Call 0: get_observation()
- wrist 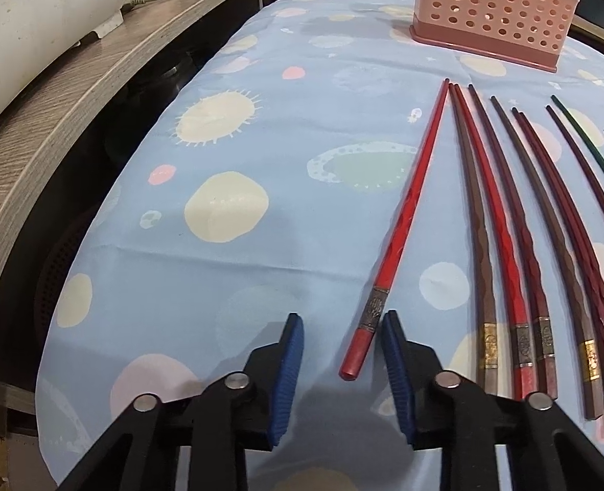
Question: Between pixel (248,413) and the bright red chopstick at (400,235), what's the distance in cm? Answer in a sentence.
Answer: The segment joining pixel (248,413) and the bright red chopstick at (400,235) has a length of 10.8 centimeters.

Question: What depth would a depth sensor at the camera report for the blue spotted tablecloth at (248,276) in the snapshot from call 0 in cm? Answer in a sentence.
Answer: Relative to the camera, the blue spotted tablecloth at (248,276) in the snapshot from call 0 sits at a depth of 14.4 centimeters.

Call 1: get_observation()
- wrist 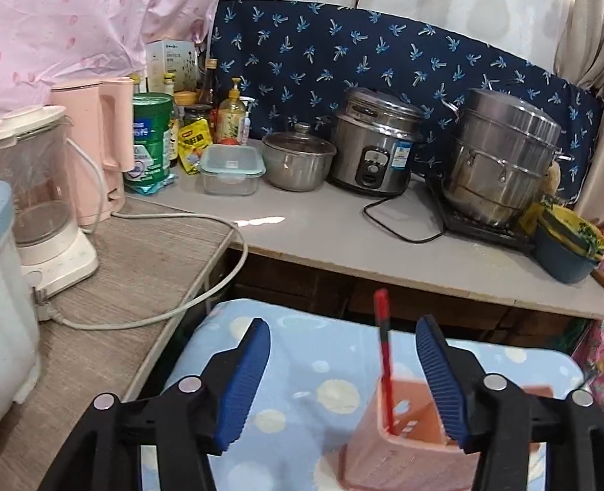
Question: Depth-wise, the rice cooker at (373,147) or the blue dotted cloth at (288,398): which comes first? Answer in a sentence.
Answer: Comparing how far the rice cooker at (373,147) and the blue dotted cloth at (288,398) are from the camera, the nearer is the blue dotted cloth.

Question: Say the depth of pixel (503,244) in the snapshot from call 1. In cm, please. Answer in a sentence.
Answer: Relative to the camera, pixel (503,244) in the snapshot from call 1 sits at a depth of 69.9 centimeters.

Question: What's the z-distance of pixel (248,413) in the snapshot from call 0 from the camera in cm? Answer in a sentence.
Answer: The picture puts pixel (248,413) in the snapshot from call 0 at a depth of 7.1 centimeters.

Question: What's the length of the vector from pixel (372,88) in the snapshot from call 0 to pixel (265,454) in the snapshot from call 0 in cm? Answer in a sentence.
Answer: The straight-line distance between pixel (372,88) in the snapshot from call 0 and pixel (265,454) in the snapshot from call 0 is 24.2 centimeters.

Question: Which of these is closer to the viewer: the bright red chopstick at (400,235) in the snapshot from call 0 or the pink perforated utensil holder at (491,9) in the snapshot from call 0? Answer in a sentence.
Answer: In the comparison between the bright red chopstick at (400,235) in the snapshot from call 0 and the pink perforated utensil holder at (491,9) in the snapshot from call 0, the closer to the camera is the bright red chopstick.

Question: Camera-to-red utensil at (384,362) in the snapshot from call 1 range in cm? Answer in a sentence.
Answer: The range from the camera to the red utensil at (384,362) in the snapshot from call 1 is 21.6 centimeters.

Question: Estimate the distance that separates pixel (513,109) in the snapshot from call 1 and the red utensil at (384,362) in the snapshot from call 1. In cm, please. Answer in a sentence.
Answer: The distance from pixel (513,109) in the snapshot from call 1 to the red utensil at (384,362) in the snapshot from call 1 is 65.1 centimeters.

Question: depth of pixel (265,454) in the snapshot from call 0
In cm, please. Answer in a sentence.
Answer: In camera coordinates, pixel (265,454) in the snapshot from call 0 has a depth of 10.1 centimeters.

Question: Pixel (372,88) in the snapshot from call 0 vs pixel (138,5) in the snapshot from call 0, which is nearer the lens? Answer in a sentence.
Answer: Of pixel (372,88) in the snapshot from call 0 and pixel (138,5) in the snapshot from call 0, the one in front from the camera's view is pixel (372,88) in the snapshot from call 0.

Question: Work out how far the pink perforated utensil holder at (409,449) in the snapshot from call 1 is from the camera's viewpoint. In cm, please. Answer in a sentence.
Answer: The camera is separated from the pink perforated utensil holder at (409,449) in the snapshot from call 1 by 18.0 centimeters.

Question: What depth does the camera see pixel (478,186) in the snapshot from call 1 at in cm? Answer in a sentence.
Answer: Relative to the camera, pixel (478,186) in the snapshot from call 1 sits at a depth of 66.0 centimeters.

